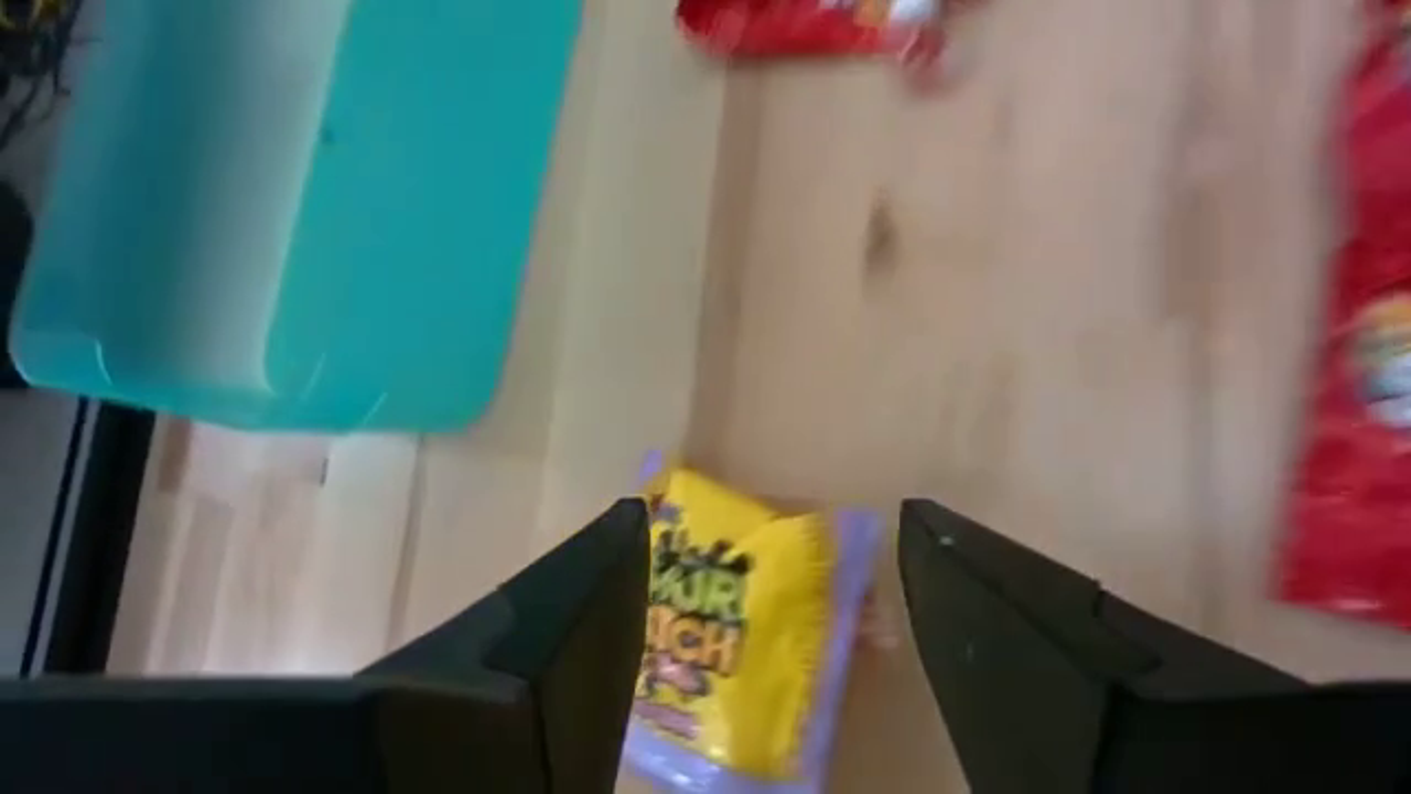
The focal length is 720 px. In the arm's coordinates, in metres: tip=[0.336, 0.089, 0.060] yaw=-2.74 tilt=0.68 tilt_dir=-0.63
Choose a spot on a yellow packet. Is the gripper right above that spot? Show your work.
Yellow packet: pixel (741, 559)
Spot straight below the gripper: (862, 540)
Error right in the image: about -0.024 m
Error up in the image: about -0.004 m
Image right, in the arm's axes = (cos(yaw), sin(yaw)) = (cos(-2.74), sin(-2.74)) = (-0.920, -0.391)
Image up, in the arm's axes = (-sin(yaw), cos(yaw)) = (0.391, -0.920)
Move = error right * image right + error up * image up = -0.024 * (-0.920, -0.391) + (-0.004) * (0.391, -0.920) = (0.021, 0.013) m
Goal = tip + move = (0.336, 0.089) + (0.021, 0.013) = (0.357, 0.102) m
Length of the move = sqrt(0.021^2 + 0.013^2) = 0.025 m
Lined up (within 0.02 m)? 0.025 >= 0.02, so no
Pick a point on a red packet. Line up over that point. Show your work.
Red packet: pixel (1345, 574)
Spot straight below the gripper: (862, 540)
Error right in the image: about 0.091 m
Error up in the image: about -0.007 m
Image right, in the arm's axes = (cos(yaw), sin(yaw)) = (cos(-2.74), sin(-2.74)) = (-0.920, -0.391)
Image up, in the arm's axes = (-sin(yaw), cos(yaw)) = (0.391, -0.920)
Move = error right * image right + error up * image up = 0.091 * (-0.920, -0.391) + (-0.007) * (0.391, -0.920) = (-0.086, -0.029) m
Goal = tip + move = (0.336, 0.089) + (-0.086, -0.029) = (0.250, 0.060) m
Length of the move = sqrt((-0.086)^2 + (-0.029)^2) = 0.091 m
Lined up to begin with (within 0.02 m)? 0.091 >= 0.02, so no
